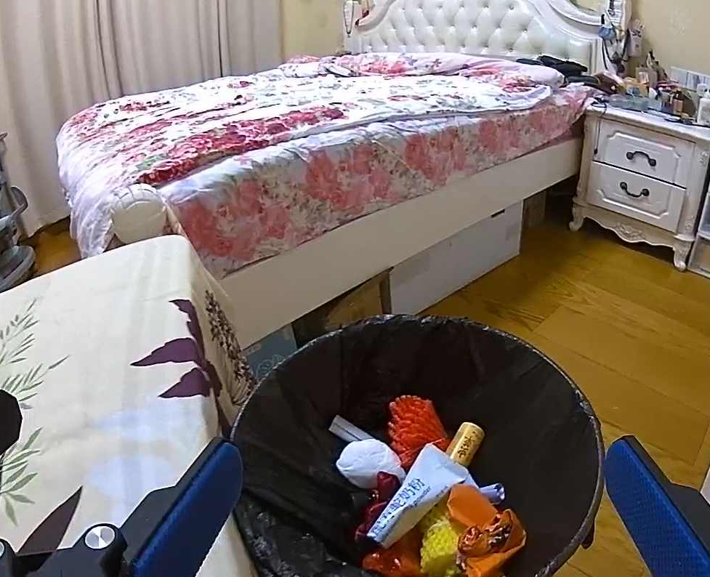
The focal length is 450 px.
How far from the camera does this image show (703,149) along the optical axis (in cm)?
119.4

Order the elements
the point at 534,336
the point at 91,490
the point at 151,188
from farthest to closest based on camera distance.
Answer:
the point at 534,336, the point at 151,188, the point at 91,490

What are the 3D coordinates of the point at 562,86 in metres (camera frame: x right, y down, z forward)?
(0.773, -0.810, 1.488)

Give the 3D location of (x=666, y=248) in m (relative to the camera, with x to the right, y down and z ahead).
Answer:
(1.325, -0.198, 1.592)

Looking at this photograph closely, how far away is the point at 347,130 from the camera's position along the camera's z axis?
37.10 inches

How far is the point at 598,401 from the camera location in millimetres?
982

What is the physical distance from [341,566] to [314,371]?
0.594 ft

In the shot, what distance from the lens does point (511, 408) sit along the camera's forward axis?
0.361m

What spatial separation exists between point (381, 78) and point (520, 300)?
0.988 meters

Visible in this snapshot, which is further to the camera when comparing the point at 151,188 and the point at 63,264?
the point at 63,264

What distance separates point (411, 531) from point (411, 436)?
0.085 metres

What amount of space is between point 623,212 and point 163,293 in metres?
1.727

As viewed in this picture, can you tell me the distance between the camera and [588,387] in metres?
1.027

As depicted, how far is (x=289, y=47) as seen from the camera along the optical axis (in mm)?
3152

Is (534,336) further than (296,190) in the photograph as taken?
Yes

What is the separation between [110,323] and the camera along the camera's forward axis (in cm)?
33.9

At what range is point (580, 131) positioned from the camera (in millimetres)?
1569

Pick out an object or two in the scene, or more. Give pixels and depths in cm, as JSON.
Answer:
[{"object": "counter", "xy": [133, 315], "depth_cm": 34.6}, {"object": "white tufted headboard", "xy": [474, 17], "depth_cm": 203.5}, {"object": "crumpled white wad", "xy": [367, 460], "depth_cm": 36.3}, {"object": "wooden floor", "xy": [627, 315], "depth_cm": 125.4}, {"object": "small yellow-capped bottle", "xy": [467, 440], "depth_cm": 36.3}, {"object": "white nightstand", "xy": [642, 176], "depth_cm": 142.8}]
